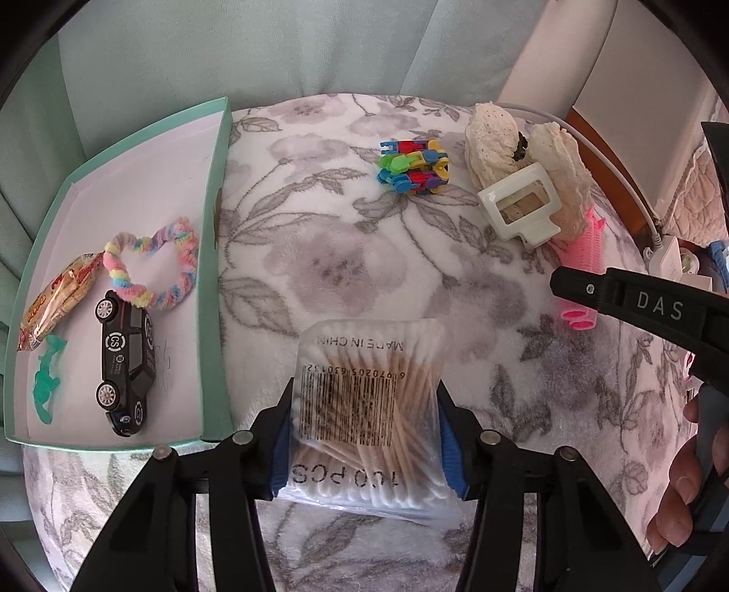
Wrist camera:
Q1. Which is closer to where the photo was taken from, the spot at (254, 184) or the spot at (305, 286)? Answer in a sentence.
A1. Between the spot at (254, 184) and the spot at (305, 286), the one more in the foreground is the spot at (305, 286).

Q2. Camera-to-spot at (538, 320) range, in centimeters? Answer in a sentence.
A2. The scene depth at the spot at (538, 320) is 14.6 cm.

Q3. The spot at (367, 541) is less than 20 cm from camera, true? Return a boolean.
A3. True

